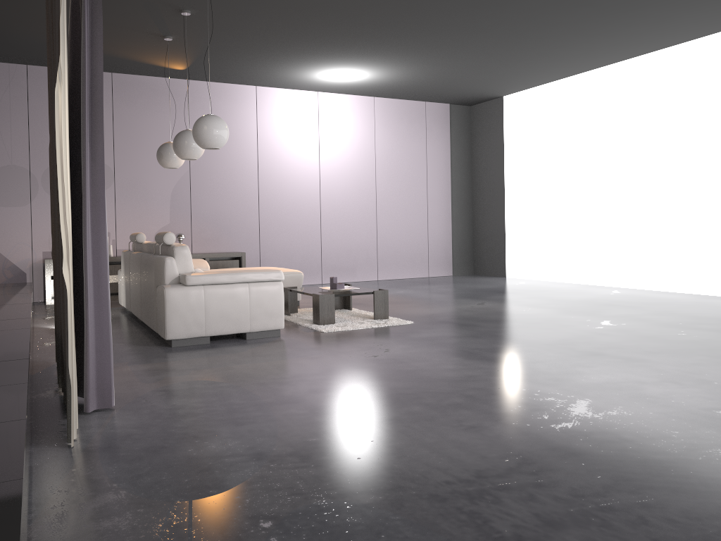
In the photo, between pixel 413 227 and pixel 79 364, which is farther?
pixel 413 227

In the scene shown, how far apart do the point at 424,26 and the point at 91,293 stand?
491 centimetres

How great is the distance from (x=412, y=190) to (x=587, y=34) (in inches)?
162

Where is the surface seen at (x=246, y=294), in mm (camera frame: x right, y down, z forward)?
(-887, 427, 4835)

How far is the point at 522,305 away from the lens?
6.67 m

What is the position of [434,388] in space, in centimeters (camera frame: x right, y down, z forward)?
(39, 78, 329)

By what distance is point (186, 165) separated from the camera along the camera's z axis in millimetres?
8786

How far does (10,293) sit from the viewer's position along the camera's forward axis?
5.96m

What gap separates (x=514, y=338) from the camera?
471cm

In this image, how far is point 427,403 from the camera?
300cm

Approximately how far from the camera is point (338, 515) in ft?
6.07

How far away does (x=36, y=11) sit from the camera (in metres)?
6.00

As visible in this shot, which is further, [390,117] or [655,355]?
[390,117]

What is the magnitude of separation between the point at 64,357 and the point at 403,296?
17.2 feet

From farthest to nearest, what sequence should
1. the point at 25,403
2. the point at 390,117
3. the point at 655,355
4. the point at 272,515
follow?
the point at 390,117 → the point at 655,355 → the point at 25,403 → the point at 272,515

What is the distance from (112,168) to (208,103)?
1635 mm

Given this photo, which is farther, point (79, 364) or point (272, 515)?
point (79, 364)

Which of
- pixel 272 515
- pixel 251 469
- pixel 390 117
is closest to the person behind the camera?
pixel 272 515

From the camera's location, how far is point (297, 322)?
224 inches

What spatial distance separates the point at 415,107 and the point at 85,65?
808 cm

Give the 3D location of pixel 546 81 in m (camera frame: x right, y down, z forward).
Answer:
(2.77, -2.36, 9.31)

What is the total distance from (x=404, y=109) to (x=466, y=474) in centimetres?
883

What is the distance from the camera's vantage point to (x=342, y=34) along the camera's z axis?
6.90 m
